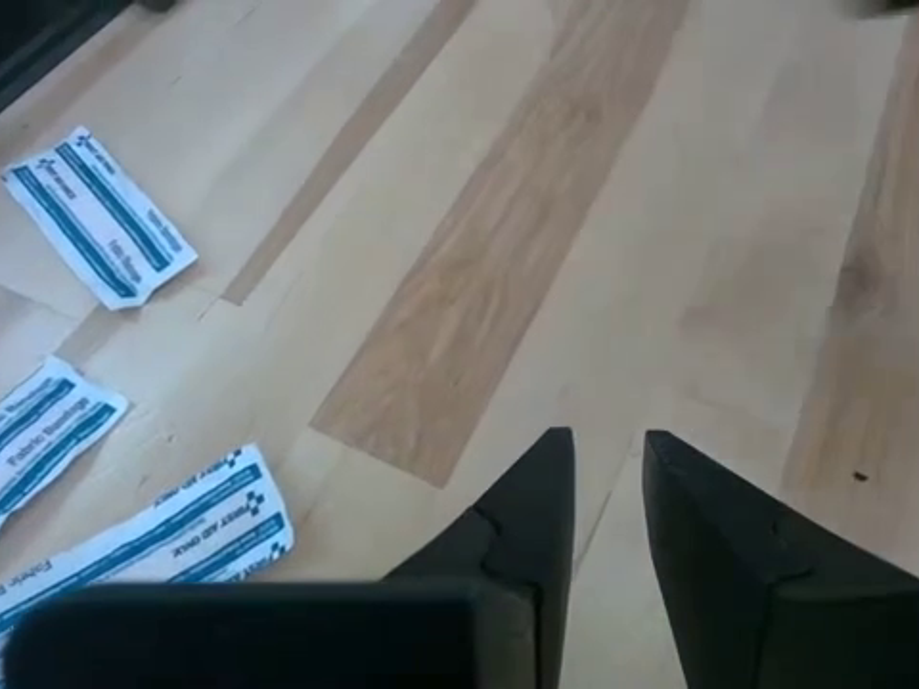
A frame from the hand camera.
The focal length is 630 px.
To set a cup down right next to the small white packet @ <104, 226>, which side of the image should it go on, left or right?
Answer:
left
Relative to the gripper in the camera image, which side does the strip @ <211, 533> occupy, left or right?
Answer:
left
